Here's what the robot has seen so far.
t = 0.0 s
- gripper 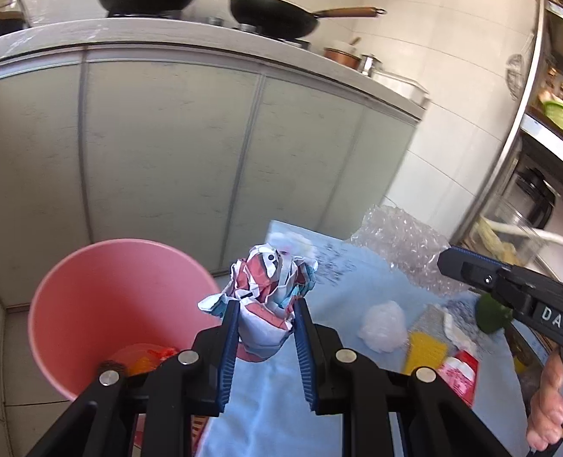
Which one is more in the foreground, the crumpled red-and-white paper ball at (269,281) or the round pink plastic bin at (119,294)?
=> The crumpled red-and-white paper ball is nearer.
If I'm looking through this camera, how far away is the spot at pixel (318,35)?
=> Looks like 42.0 inches.
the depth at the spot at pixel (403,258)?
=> Around 6.5 inches.
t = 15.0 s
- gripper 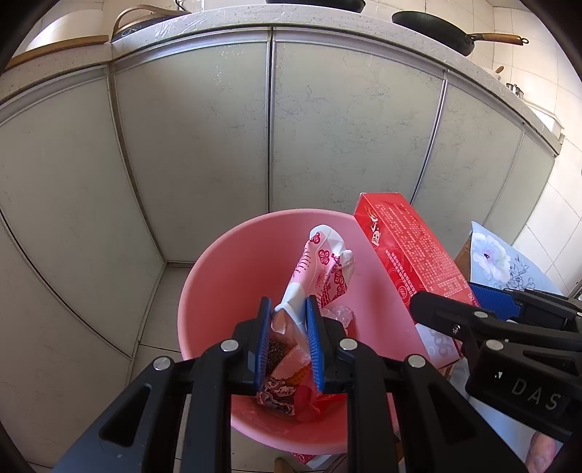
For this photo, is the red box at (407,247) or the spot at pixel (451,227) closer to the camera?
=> It looks like the red box at (407,247) is nearer.
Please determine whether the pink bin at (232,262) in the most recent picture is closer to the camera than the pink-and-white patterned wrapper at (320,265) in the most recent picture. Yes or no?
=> No.
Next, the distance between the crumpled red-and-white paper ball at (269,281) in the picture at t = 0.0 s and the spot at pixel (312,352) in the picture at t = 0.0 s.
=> Close to 2.0 inches.
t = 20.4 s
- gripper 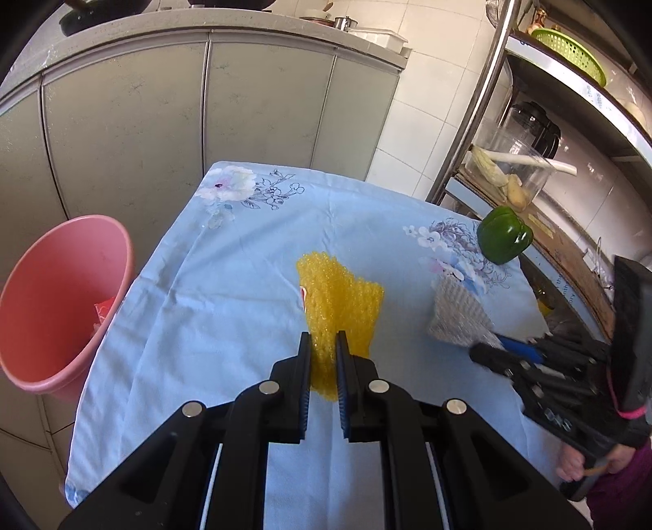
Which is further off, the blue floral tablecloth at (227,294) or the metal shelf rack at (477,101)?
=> the metal shelf rack
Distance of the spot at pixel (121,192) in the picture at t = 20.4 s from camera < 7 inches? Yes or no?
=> No.
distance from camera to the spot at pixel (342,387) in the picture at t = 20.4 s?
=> Maybe 3.3 inches.
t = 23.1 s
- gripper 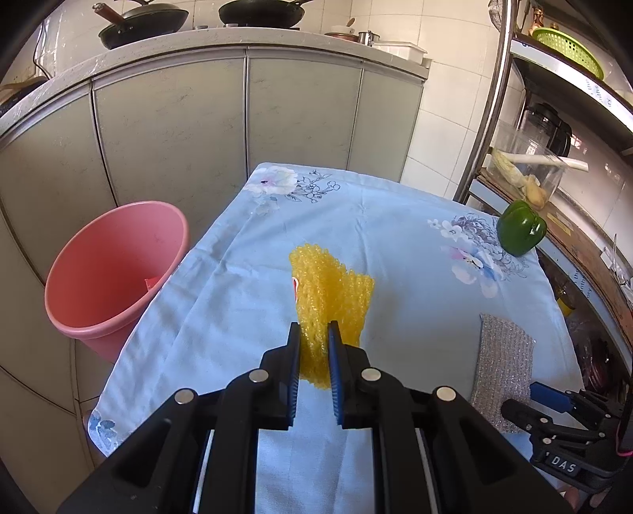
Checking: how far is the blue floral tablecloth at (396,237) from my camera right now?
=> Its depth is about 11.6 inches.
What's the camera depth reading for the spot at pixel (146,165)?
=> Approximately 18.5 inches.
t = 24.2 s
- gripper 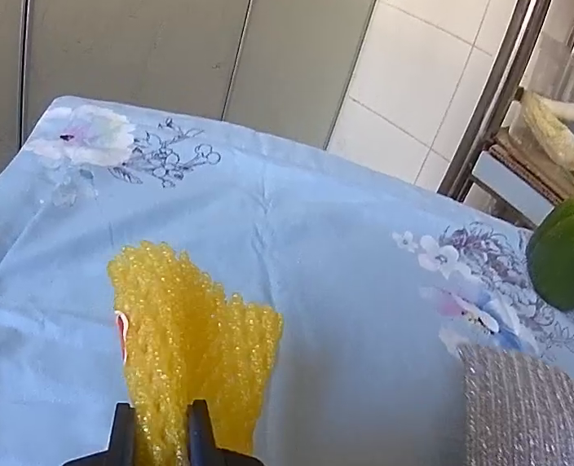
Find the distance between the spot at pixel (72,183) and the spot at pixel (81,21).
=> About 17.5 inches apart.
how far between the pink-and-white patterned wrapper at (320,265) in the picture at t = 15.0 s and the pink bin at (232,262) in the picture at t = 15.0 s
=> The distance is about 3.9 inches.
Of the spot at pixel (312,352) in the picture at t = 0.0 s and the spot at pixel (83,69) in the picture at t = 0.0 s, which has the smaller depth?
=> The spot at pixel (312,352) in the picture at t = 0.0 s is in front.
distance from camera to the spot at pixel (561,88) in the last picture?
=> Roughly 23.9 inches from the viewpoint.
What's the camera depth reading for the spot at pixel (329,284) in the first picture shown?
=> It's roughly 14.2 inches from the lens.
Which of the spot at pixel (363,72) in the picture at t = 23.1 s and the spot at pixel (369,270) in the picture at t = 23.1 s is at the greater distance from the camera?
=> Looks like the spot at pixel (363,72) in the picture at t = 23.1 s.
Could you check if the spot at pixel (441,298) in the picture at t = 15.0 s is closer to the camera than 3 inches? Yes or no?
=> No.
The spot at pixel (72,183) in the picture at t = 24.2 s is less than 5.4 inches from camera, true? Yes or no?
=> No.
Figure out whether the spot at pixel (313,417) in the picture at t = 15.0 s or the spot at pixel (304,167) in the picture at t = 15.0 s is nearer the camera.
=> The spot at pixel (313,417) in the picture at t = 15.0 s sits closer.
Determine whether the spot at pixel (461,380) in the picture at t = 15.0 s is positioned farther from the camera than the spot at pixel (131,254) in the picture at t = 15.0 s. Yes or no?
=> No.
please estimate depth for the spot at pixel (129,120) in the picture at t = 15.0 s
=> About 14.6 inches.
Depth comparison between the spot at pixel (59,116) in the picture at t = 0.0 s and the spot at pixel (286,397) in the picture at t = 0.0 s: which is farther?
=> The spot at pixel (59,116) in the picture at t = 0.0 s, I'd say.
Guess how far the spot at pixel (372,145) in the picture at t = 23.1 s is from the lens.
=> Its depth is about 34.2 inches.
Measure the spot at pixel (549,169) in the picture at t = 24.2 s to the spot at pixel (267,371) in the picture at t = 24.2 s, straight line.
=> Looks like 22.2 inches.
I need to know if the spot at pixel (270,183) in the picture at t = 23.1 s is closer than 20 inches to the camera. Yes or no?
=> Yes.
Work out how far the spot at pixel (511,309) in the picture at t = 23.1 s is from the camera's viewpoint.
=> I'd say 9.0 inches.
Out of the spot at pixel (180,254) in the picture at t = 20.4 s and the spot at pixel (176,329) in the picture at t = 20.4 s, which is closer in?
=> The nearer one is the spot at pixel (176,329) in the picture at t = 20.4 s.
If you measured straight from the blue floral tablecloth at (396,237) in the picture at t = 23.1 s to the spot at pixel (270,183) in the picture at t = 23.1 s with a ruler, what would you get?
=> Somewhere around 7.8 inches.
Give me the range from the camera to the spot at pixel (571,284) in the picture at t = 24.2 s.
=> Its depth is about 14.6 inches.
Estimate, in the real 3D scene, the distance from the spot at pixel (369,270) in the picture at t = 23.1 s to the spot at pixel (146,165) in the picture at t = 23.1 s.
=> Around 23.4 inches.
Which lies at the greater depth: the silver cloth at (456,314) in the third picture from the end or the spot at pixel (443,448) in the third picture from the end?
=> The silver cloth at (456,314) in the third picture from the end, it's more distant.
